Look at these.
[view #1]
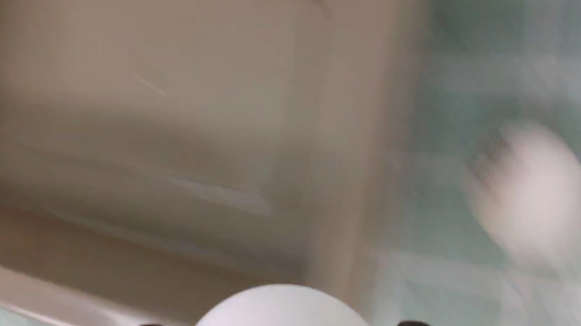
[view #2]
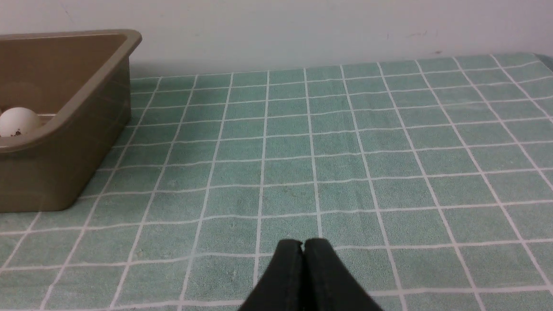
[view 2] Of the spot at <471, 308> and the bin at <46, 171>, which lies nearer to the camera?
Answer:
the spot at <471, 308>
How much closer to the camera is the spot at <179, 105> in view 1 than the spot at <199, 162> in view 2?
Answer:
8.8 cm
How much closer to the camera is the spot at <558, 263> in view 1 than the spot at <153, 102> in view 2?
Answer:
26.3 cm
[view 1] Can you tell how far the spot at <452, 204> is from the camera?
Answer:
about 28.5 cm
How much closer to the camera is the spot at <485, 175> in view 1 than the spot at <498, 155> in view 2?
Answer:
11.8 cm
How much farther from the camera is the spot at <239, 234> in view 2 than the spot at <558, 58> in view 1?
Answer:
5.4 cm
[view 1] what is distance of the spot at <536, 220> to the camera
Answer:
about 25.0 cm
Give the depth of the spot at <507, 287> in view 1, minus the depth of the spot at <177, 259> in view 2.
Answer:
-5.0 cm
